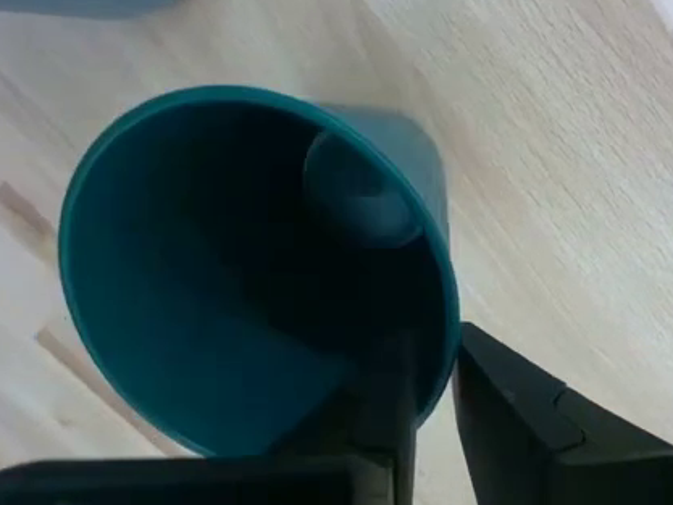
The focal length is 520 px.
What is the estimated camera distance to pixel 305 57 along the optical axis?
19.1 cm

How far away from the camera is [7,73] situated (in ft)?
0.71

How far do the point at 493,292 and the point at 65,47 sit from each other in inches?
7.43

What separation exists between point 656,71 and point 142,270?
0.17 metres

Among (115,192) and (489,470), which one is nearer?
(489,470)

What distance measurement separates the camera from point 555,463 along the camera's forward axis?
0.189 feet

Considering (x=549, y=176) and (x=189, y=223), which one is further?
(x=549, y=176)

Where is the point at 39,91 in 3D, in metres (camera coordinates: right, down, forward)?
(-0.115, -0.063, 0.217)

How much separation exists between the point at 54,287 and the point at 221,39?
18.7 centimetres

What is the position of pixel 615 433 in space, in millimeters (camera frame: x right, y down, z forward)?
(34, 22, 61)

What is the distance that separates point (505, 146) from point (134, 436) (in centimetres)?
28.0

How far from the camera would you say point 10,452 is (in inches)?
14.14

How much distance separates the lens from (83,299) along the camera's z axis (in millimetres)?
112

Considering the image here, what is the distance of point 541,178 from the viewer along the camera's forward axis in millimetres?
186

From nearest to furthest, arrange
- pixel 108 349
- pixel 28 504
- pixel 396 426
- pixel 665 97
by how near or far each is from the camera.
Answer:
pixel 28 504
pixel 396 426
pixel 108 349
pixel 665 97

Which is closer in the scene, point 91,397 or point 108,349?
point 108,349

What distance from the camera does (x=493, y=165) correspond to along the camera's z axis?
0.619ft

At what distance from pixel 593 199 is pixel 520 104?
0.04m

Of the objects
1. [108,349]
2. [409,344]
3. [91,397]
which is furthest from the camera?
[91,397]

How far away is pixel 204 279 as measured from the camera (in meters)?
0.14

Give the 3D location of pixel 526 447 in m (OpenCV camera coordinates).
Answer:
(0.025, 0.025, 0.066)

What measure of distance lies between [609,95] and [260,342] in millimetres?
141

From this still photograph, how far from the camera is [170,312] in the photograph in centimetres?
13.1
